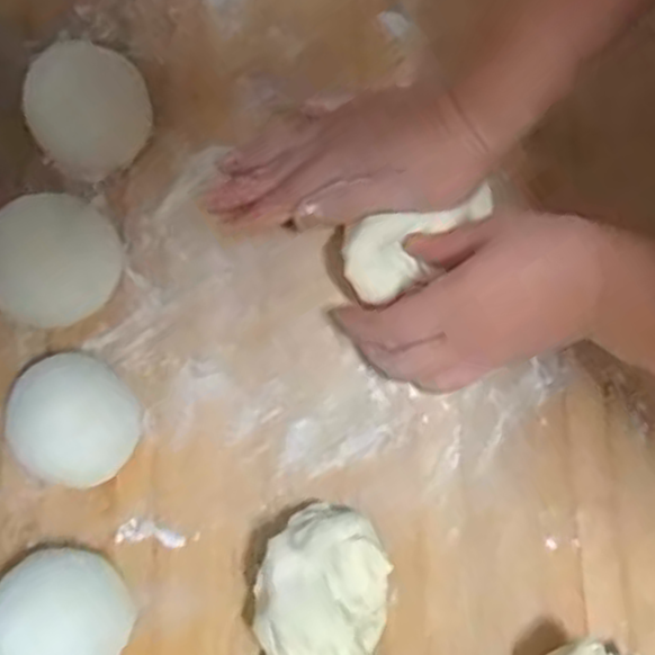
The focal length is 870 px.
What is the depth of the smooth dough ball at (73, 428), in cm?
40.6
